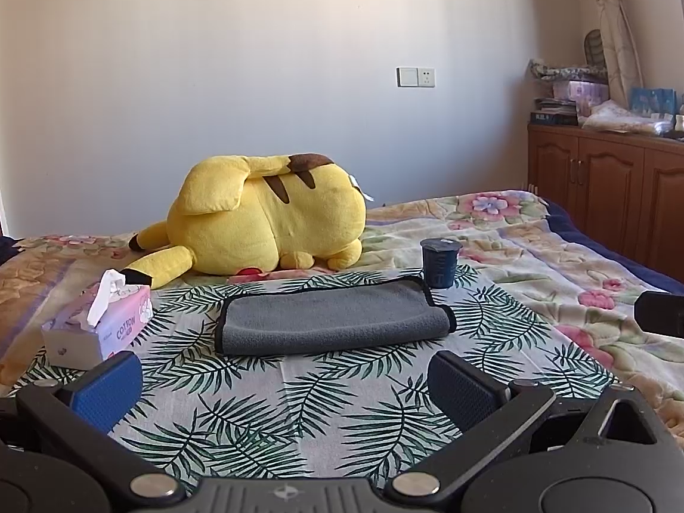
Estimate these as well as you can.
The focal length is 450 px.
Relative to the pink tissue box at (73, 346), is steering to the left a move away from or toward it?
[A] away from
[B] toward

[B] toward

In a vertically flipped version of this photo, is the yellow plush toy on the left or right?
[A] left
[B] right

[A] left

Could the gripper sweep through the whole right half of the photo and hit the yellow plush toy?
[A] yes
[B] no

[B] no

